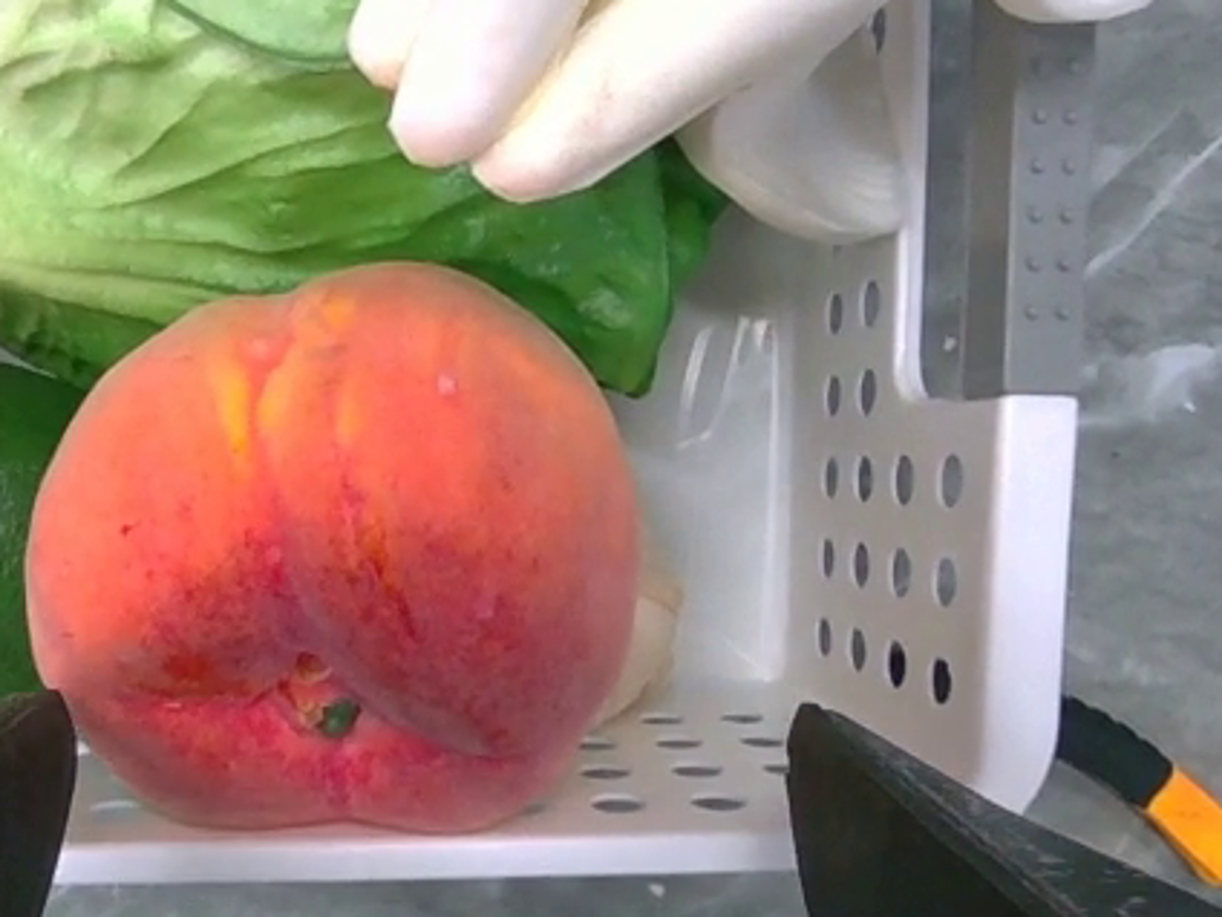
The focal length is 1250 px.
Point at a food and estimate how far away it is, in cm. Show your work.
Location: (332, 526)
Edges: (33, 539), (635, 554)
Span in the image = √((635 - 33)² + (554 - 539)²) = 602 px
Actual span ≈ 7.1 cm
Depth = focal length · actual span / span in the image = 1250 · 7.1 / 602 = 14.7 cm
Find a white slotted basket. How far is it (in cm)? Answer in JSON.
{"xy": [851, 459], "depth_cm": 21.5}
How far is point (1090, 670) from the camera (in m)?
0.257
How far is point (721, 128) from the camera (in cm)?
16.7
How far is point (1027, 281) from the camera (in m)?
0.164
